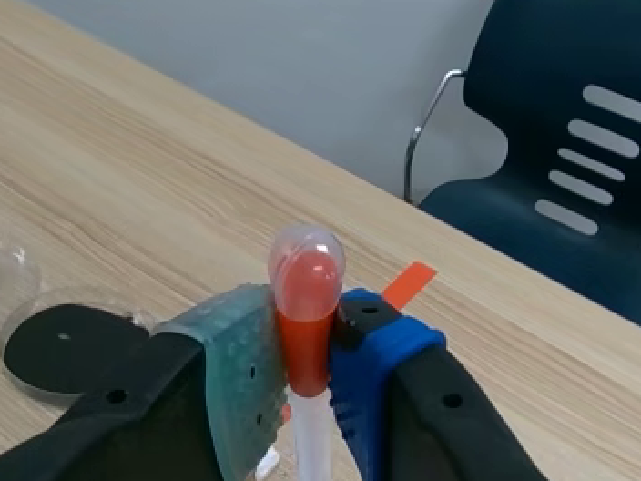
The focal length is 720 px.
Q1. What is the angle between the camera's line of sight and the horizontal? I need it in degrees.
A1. 38°

